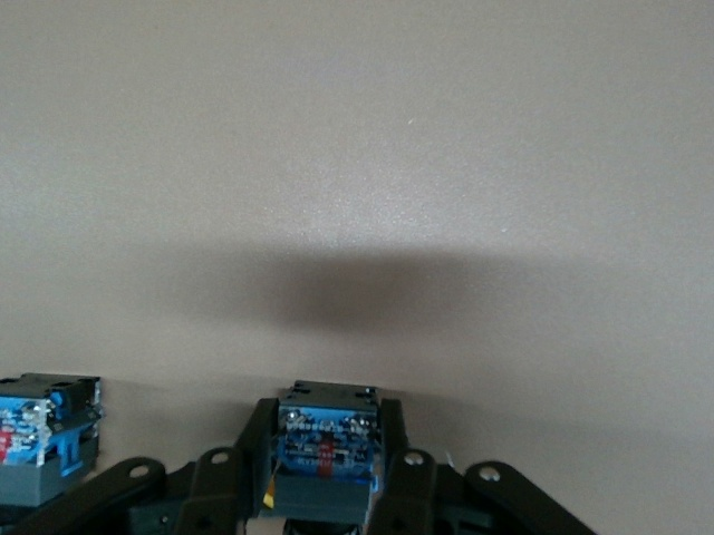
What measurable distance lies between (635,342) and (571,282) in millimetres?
33

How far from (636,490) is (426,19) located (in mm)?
197

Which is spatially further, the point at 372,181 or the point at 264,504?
the point at 372,181

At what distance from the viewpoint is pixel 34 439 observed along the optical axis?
0.150 meters

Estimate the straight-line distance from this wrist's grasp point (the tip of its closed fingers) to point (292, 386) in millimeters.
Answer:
21

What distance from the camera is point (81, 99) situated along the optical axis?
17.3cm

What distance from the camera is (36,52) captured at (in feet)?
0.568

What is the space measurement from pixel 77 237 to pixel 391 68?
0.469 ft

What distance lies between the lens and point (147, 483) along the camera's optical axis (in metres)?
0.106

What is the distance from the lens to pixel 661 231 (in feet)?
0.524

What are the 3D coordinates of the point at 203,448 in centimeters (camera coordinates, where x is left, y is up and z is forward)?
(6.4, -7.3, 17.5)

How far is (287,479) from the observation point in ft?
0.461

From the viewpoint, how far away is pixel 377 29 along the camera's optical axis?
16.4 cm

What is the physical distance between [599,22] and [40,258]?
0.780ft

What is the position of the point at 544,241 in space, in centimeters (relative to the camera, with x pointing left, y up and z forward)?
(-7.0, 1.1, 16.3)

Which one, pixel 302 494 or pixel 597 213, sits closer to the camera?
pixel 302 494

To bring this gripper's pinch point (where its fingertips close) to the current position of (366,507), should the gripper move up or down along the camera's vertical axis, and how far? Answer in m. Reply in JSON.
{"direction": "down", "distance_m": 0.019}

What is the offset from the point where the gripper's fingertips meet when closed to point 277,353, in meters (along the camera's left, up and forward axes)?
(0.022, 0.026, 0.007)

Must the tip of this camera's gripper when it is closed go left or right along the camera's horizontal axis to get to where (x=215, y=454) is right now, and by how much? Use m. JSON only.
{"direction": "left", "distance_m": 0.029}

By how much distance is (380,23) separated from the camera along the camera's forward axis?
16.4 cm

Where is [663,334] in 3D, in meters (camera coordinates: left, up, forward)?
(-0.114, -0.025, 0.161)

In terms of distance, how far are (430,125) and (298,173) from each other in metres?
0.054

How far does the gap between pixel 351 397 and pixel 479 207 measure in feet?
0.279

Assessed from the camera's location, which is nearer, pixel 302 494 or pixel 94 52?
pixel 302 494

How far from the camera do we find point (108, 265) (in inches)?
6.87
